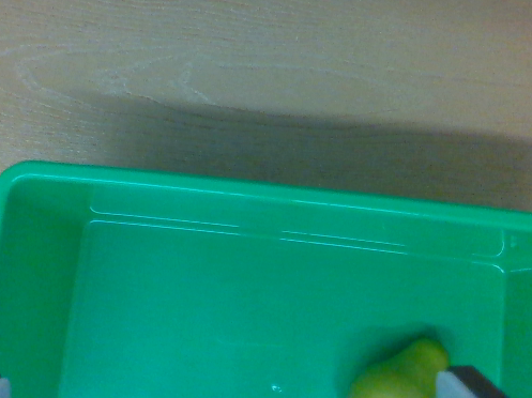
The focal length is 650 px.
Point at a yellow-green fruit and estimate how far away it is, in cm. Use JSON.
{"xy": [406, 376], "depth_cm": 13.3}
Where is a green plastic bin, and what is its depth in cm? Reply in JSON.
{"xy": [127, 285], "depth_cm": 53.0}
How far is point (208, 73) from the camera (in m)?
0.553
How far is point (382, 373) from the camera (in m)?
0.478
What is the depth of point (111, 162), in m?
0.546
